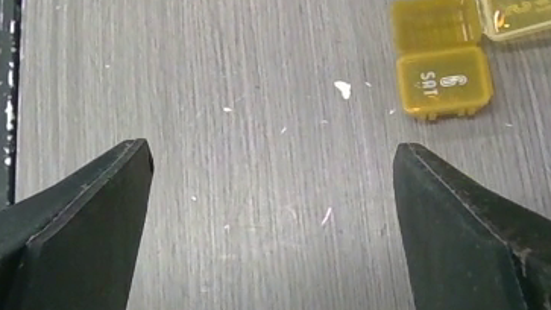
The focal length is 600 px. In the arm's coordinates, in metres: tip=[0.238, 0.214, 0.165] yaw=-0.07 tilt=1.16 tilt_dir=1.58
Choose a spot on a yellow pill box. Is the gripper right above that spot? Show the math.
Yellow pill box: pixel (447, 81)
Going straight down, the gripper lands at: (329, 205)
Gap right in the image ~ 0.058 m
Gap up in the image ~ 0.052 m
Image right, in the arm's axes = (cos(yaw), sin(yaw)) = (cos(-0.07), sin(-0.07)) = (0.998, -0.070)
Image up, in the arm's axes = (-sin(yaw), cos(yaw)) = (0.070, 0.998)
Move = gap right * image right + gap up * image up = 0.058 * (0.998, -0.070) + 0.052 * (0.070, 0.998) = (0.062, 0.048) m
Goal = tip + move = (0.238, 0.214) + (0.062, 0.048) = (0.300, 0.262) m
Length of the move = sqrt(0.062**2 + 0.048**2) = 0.078 m
Lined up (within 0.02 m)? 0.078 >= 0.02, so no
